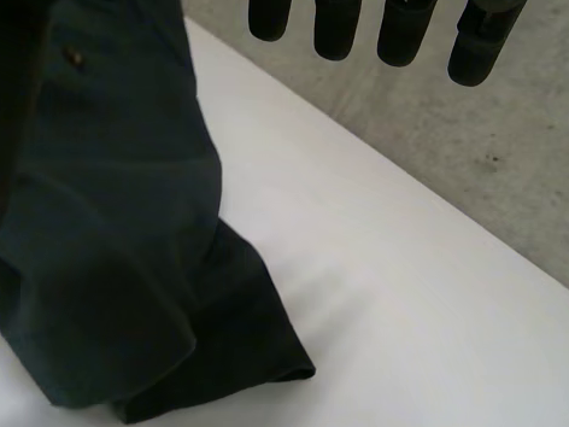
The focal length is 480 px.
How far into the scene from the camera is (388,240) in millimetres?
474

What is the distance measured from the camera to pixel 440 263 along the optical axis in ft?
1.596

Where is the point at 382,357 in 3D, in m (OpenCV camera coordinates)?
(0.066, 0.098, 0.326)

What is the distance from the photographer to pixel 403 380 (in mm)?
316

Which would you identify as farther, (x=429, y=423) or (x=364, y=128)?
(x=364, y=128)

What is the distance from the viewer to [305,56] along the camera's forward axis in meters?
0.710

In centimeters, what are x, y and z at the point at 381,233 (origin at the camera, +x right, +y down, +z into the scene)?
(9.6, 2.0, 48.2)

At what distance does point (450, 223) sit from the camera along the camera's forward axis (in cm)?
58.7

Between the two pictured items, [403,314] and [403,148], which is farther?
[403,148]

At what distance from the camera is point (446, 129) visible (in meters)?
0.635

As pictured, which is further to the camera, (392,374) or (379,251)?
(379,251)

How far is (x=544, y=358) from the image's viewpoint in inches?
16.72

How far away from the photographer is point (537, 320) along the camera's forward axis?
1.586 feet

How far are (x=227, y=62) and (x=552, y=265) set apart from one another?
20.20 inches

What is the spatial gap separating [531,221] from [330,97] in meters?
0.312

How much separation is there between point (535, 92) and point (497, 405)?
392 mm

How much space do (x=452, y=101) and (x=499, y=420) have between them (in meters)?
0.416

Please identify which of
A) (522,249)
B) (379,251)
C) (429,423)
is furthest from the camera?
(522,249)

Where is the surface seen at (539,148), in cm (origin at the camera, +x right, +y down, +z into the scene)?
(30.2, -7.6, 58.8)

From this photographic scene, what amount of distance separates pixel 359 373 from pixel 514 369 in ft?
0.529

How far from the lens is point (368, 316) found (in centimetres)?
35.7

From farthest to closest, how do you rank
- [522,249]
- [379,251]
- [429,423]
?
[522,249] > [379,251] > [429,423]

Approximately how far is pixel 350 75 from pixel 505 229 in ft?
0.961
